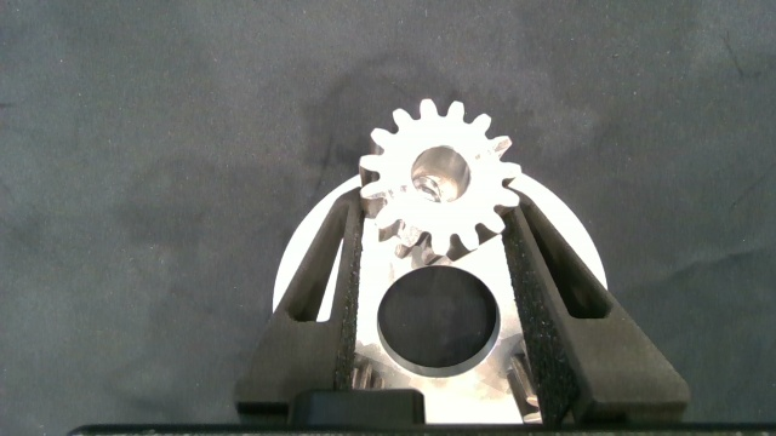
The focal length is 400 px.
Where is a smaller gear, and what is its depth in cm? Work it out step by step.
Position in the image: (434, 173)
Edge pixels: (369, 217), (507, 138)
Size in the image = √((507 − 369)² + (217 − 138)²) = 159 px
Actual size ≈ 4.2 cm
Depth = focal length × actual size ÷ size in the image = 400 × 4.2 ÷ 159 = 10.6 cm
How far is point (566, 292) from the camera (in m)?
0.089
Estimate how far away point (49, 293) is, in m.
0.175
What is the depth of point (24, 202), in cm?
16.6
